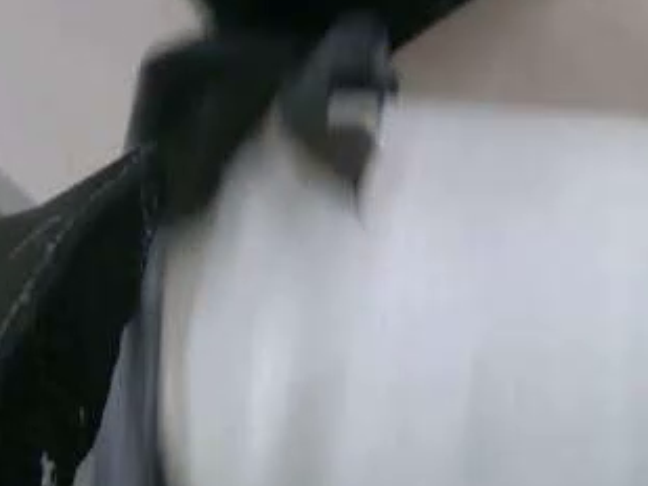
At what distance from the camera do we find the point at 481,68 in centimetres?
52.3

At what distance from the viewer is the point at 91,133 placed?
28.58 inches

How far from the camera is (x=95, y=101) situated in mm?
688

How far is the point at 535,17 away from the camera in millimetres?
476

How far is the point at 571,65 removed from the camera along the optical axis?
1.623 ft
